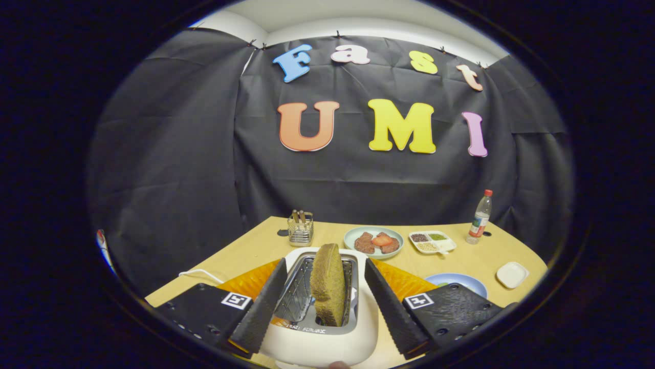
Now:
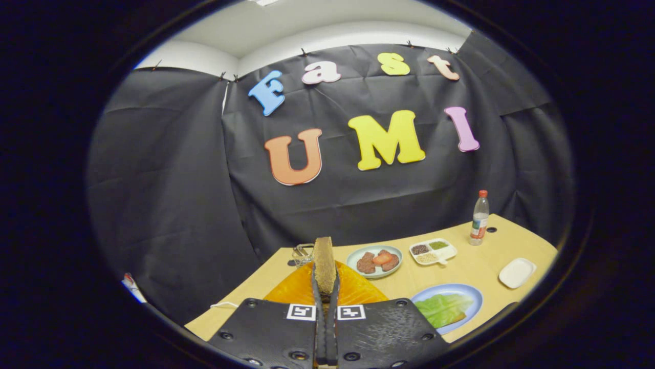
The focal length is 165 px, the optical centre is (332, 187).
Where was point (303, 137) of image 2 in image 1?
[320, 107]
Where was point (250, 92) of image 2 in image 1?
[276, 59]
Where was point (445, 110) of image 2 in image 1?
[463, 114]
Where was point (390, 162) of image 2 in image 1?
[401, 148]
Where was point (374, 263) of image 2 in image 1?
[374, 244]
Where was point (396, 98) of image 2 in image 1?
[419, 92]
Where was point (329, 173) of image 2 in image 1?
[338, 147]
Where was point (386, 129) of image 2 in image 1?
[403, 116]
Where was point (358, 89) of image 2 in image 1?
[384, 76]
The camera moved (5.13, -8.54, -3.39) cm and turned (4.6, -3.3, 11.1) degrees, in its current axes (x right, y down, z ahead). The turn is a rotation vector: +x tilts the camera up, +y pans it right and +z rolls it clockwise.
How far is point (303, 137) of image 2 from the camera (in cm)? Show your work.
Same point in image 1: (320, 107)
Lens distortion: too large to triangulate
Depth: about 82.9 cm
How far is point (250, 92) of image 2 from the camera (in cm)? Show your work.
Same point in image 1: (276, 59)
Lens distortion: too large to triangulate
Depth: about 80.2 cm
